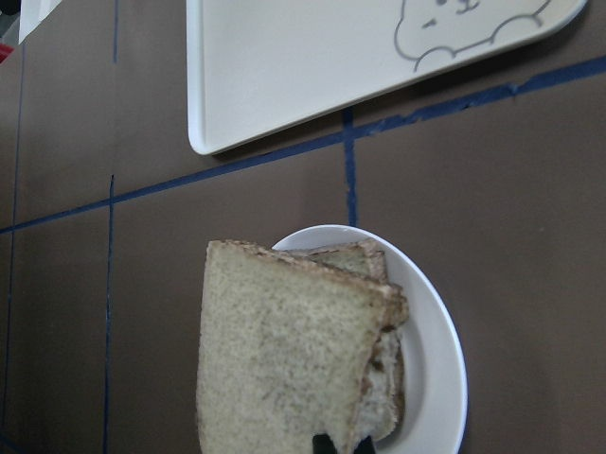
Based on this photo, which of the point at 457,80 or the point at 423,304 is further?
the point at 457,80

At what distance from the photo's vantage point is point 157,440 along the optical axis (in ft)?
1.632

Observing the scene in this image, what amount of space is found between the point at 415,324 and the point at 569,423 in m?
0.099

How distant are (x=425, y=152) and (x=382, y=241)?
7.5cm

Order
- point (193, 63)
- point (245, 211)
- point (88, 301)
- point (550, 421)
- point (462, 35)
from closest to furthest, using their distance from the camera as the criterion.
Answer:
point (550, 421) < point (462, 35) < point (245, 211) < point (193, 63) < point (88, 301)

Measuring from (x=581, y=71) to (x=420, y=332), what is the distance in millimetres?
185

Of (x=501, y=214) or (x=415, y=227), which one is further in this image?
(x=415, y=227)

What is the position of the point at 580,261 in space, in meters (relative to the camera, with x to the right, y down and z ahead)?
(0.158, 0.021, 0.249)

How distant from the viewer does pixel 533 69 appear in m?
0.274

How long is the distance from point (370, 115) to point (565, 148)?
5.61 inches

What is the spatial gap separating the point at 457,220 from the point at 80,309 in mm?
577

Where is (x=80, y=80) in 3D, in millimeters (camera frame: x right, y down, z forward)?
(-369, -239, 721)

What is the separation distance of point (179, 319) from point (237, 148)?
201 mm

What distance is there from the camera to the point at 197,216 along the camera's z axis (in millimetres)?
486

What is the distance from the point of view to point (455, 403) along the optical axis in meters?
0.258

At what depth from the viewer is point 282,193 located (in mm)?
404

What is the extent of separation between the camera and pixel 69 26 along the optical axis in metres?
0.777

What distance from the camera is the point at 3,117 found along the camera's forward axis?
986mm

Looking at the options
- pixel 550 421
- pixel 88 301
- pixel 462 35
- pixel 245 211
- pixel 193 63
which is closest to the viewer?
pixel 550 421

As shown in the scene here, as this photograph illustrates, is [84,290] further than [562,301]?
Yes

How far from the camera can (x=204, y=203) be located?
479mm

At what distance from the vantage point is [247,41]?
1.489 feet

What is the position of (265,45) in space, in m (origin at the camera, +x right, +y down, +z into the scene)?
(-0.038, -0.179, 0.435)
